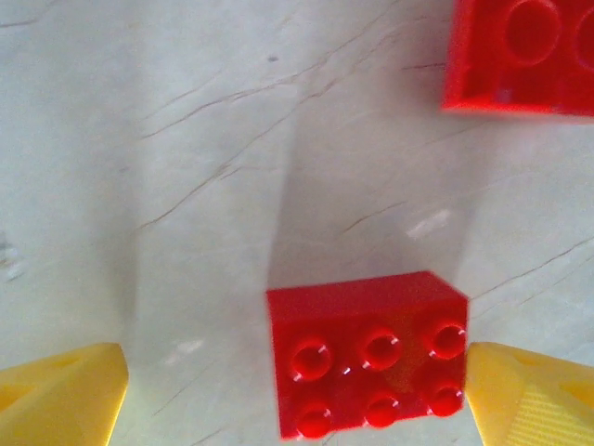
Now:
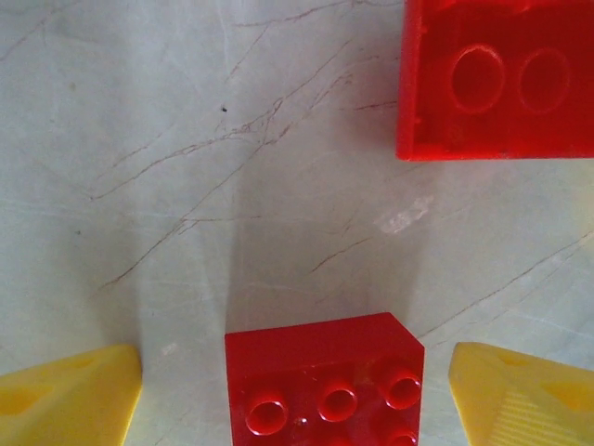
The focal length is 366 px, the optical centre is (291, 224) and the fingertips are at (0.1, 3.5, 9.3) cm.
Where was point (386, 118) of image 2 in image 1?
[431, 79]
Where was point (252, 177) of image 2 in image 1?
[296, 129]
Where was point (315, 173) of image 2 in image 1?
[357, 129]
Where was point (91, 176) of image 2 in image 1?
[141, 114]
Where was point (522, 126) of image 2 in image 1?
[574, 83]
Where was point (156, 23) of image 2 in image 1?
out of view
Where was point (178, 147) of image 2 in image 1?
[226, 93]
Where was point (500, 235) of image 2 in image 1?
[540, 211]
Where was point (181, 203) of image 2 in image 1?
[225, 148]
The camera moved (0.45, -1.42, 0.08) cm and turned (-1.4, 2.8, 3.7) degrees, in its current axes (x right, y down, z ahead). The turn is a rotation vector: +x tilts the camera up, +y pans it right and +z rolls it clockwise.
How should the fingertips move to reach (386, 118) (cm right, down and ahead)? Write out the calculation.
Match in image 1: (431, 79)
Lens distortion: small
Corrected for the turn = (431, 79) rotated by (1.4, -2.8, -3.7) degrees = (402, 63)
Shift in y = 63 - 118 = -55 px
Pixels from centre = 63 - 224 = -161 px
Depth = (focal length * move down - pixels from centre * move ahead) / shift = (366 * (-1.42) - (-161) * 0.08) / (-55) = (-519.72 - (-12.88)) / (-55) = -506.84 / (-55) = 9.2 cm
Right of the camera = (x - centre x) * depth / focal length = (386 - 291) * 9.2 / 366 = 2.4 cm
Down from the camera = (y - centre y) * depth / focal length = (118 - 224) * 9.2 / 366 = -2.7 cm
Offset = (right, down, depth) - fingertips = (2.4, -2.7, 9.2) - (0.1, 3.5, 9.3) = (2.3, -6.2, -0.1) cm
Between the fingers? no
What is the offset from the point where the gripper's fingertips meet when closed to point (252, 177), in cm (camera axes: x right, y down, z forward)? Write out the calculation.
Match in image 1: (296, 129)
Lens distortion: small
Corrected for the turn = (296, 129) rotated by (1.4, -2.8, -3.7) degrees = (272, 120)
Shift in y = 120 - 177 = -57 px
Pixels from centre = 120 - 224 = -104 px
Depth = (focal length * move down - pixels from centre * move ahead) / shift = (366 * (-1.42) - (-104) * 0.08) / (-57) = (-519.72 - (-8.32)) / (-57) = -511.4 / (-57) = 9.0 cm
Right of the camera = (x - centre x) * depth / focal length = (252 - 291) * 9.0 / 366 = -1.0 cm
Down from the camera = (y - centre y) * depth / focal length = (177 - 224) * 9.0 / 366 = -1.2 cm
Offset = (right, down, depth) - fingertips = (-1.0, -1.2, 9.0) - (0.1, 3.5, 9.3) = (-1.1, -4.7, -0.3) cm
Between the fingers? no
